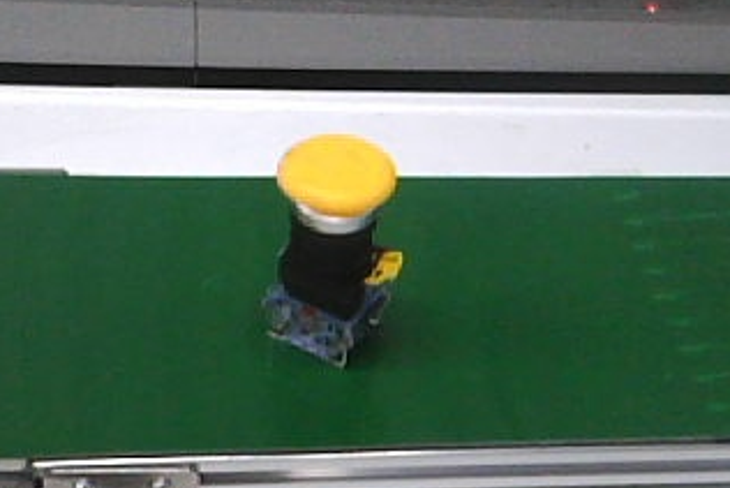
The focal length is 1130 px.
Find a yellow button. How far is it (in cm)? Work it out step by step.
Location: (340, 176)
Edge pixels: (278, 175), (396, 175)
Apparent span = 396 - 278 = 118 px
Actual span ≈ 3.6 cm
Distance = focal length · actual span / apparent span = 1130 · 3.6 / 118 = 34.5 cm
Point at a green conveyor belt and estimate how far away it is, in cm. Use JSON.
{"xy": [21, 315], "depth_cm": 40.3}
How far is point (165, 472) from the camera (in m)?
0.363
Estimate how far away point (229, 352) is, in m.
0.396
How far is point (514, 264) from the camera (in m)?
0.441
